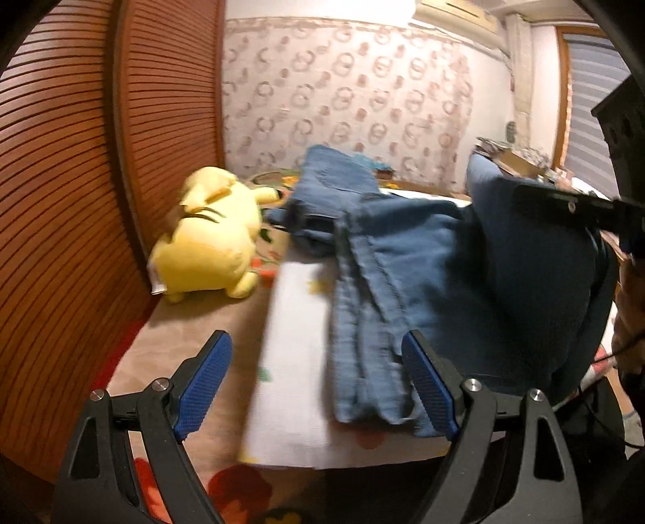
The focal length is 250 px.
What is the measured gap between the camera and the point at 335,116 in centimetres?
183.1

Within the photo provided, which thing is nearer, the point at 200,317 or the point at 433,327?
the point at 433,327

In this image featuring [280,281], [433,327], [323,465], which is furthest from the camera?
[280,281]

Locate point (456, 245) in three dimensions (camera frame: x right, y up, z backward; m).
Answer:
(0.148, 0.028, -0.234)

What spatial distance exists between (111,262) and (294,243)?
534 millimetres

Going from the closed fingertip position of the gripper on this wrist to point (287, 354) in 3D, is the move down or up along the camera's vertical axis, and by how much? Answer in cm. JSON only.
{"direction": "down", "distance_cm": 3.2}

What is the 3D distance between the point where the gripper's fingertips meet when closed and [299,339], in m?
0.076

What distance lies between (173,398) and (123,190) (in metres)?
0.681

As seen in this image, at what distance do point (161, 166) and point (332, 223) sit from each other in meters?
0.675

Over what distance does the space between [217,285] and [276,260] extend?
0.195 metres

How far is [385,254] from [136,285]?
0.704 m

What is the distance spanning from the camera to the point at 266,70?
157.1 cm

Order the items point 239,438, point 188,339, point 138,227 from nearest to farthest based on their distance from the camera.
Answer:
point 239,438
point 188,339
point 138,227

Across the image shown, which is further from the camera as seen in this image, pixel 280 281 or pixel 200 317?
pixel 200 317

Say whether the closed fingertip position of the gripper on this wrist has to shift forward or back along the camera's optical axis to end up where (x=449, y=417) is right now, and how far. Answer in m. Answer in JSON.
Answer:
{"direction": "back", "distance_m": 0.070}

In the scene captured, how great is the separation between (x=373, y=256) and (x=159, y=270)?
439mm

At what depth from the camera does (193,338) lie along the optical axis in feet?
1.527

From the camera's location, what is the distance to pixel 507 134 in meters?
1.688

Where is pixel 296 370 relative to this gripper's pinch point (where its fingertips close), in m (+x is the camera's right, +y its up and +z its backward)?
(-0.016, -0.040, -0.048)

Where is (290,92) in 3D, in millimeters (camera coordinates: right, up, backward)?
(-231, 1512, -1699)

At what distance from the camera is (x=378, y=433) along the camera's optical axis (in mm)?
139

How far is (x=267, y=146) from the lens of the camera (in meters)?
1.986

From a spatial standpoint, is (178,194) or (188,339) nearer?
(188,339)

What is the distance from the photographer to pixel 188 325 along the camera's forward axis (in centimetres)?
49.1

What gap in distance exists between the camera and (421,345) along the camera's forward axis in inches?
3.77

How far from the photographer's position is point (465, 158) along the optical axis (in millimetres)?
1959

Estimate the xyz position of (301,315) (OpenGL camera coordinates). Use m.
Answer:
(-0.014, -0.040, -0.223)
